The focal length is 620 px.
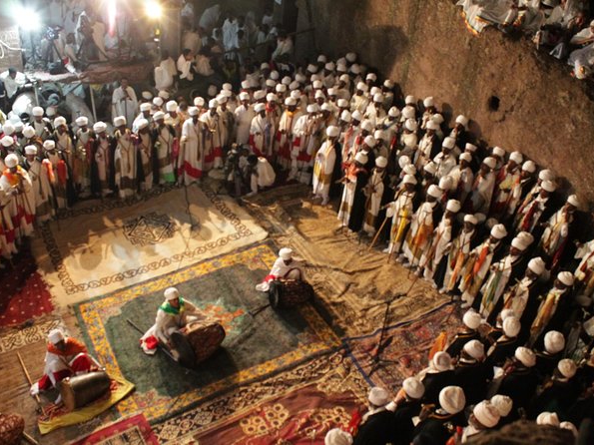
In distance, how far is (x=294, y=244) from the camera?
11.2 m

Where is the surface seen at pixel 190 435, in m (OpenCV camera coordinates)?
(-1.36, 2.72, 7.94)

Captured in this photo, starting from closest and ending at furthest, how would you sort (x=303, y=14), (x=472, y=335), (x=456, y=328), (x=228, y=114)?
(x=472, y=335)
(x=456, y=328)
(x=228, y=114)
(x=303, y=14)

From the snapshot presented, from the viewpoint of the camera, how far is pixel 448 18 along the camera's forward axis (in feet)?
37.9

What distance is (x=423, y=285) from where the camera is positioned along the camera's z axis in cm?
1049

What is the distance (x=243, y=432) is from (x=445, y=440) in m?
2.65

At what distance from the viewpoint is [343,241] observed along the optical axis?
11.3 m

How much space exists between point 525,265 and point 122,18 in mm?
9868

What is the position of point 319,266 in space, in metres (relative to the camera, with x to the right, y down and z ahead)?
(0.40, 0.77, 10.73)

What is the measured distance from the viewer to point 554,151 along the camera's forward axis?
399 inches

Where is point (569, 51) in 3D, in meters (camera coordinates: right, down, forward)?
(4.25, -2.67, 9.72)

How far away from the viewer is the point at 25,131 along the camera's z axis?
1052cm

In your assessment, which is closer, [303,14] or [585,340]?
[585,340]

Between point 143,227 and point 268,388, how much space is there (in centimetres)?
419

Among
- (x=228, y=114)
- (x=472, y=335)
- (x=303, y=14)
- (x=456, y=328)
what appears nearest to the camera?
(x=472, y=335)

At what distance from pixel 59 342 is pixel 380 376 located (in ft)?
14.4

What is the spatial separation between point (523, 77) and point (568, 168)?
5.59 ft

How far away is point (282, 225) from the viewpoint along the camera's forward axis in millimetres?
11609

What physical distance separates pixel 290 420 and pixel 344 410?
78cm

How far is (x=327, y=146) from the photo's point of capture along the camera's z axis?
11.6 m

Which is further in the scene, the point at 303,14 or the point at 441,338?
the point at 303,14

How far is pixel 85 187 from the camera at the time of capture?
461 inches

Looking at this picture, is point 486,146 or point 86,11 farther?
point 86,11
